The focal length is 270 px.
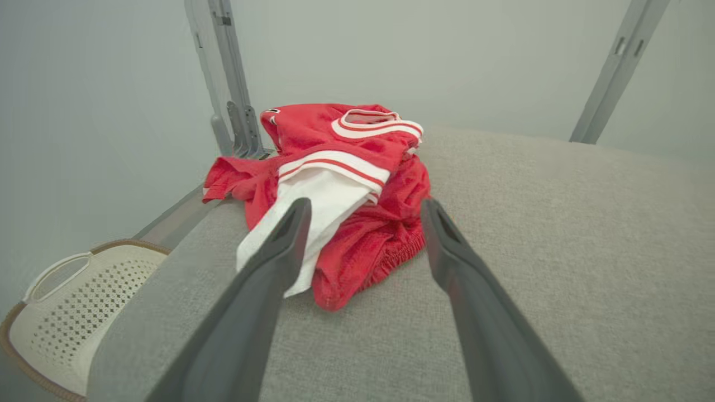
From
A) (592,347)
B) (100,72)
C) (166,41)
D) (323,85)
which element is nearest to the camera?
(592,347)

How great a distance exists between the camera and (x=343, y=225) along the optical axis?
19.5cm

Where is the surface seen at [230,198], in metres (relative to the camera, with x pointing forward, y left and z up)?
(0.311, 0.144, -0.006)

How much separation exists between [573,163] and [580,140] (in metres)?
0.48

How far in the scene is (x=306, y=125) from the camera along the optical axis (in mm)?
255

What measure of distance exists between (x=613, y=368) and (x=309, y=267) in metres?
0.21

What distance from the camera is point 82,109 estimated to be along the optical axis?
45.5 cm

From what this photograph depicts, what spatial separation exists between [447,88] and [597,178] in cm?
45.8

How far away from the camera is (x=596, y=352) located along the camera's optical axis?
17.5 cm

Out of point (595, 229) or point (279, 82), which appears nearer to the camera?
point (595, 229)

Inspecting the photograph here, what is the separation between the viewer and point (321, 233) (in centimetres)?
16.7

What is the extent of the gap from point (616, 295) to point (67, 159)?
0.76 metres

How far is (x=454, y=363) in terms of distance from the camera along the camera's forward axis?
0.17 meters

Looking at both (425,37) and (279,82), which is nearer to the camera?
(425,37)

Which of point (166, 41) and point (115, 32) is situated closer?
point (115, 32)

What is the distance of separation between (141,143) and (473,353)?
2.350ft

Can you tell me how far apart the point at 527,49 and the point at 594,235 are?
548mm

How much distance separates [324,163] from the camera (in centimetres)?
18.7

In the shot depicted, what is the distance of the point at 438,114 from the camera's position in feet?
2.45

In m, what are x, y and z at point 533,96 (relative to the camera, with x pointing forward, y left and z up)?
(0.675, -0.442, 0.244)

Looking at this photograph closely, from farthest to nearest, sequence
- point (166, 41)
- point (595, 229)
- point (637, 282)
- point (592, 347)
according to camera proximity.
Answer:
point (166, 41) > point (595, 229) > point (637, 282) > point (592, 347)

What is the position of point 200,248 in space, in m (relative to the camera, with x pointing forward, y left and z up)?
(0.250, 0.144, -0.051)

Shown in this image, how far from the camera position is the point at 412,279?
0.720 feet
